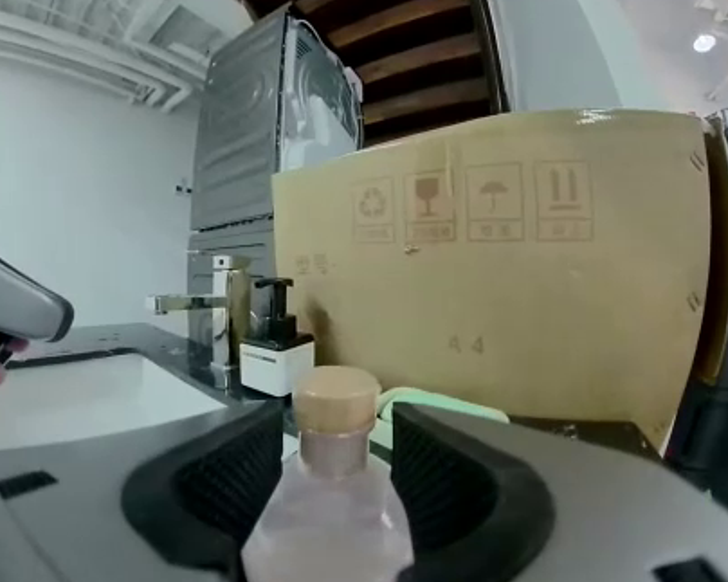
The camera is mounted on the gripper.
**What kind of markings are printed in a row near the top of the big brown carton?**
A row of square-framed handling symbols is printed there, including a recycling sign, a glass, an umbrella and upward arrows.

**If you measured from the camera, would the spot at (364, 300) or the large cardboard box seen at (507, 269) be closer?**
The large cardboard box seen at (507, 269)

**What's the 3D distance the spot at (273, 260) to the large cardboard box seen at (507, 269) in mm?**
621 millimetres

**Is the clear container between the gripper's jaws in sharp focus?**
No, it looks soft and somewhat blurry.

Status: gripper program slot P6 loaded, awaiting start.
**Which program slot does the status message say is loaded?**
P6

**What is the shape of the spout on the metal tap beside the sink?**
The spout is a straight bar that sticks out horizontally from the upright body.

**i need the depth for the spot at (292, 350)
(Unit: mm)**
296 millimetres

